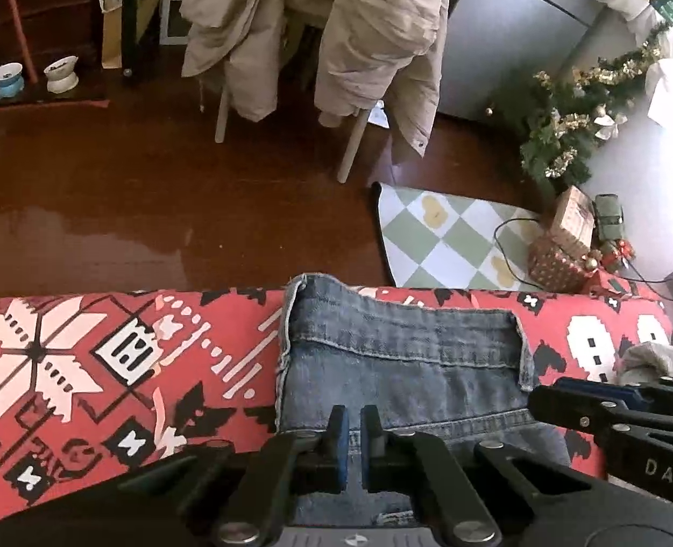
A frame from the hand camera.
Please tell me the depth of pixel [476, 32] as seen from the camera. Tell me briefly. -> It's about 1.099 m away.
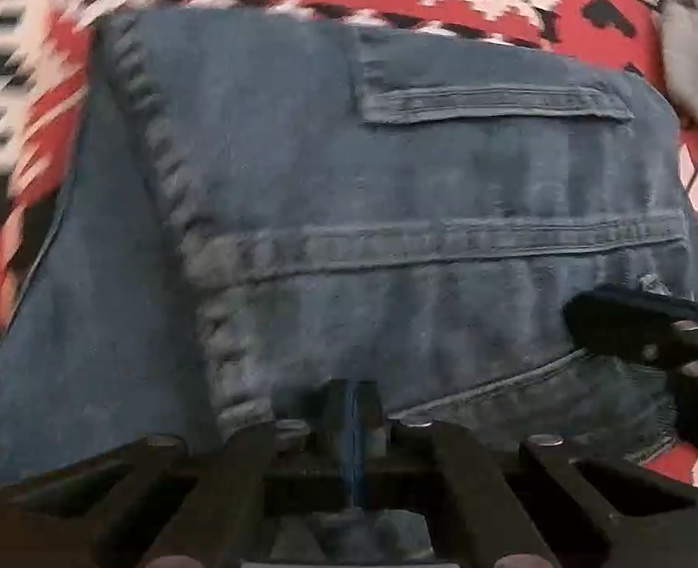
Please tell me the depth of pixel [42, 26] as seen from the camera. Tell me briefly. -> It's about 0.185 m away.
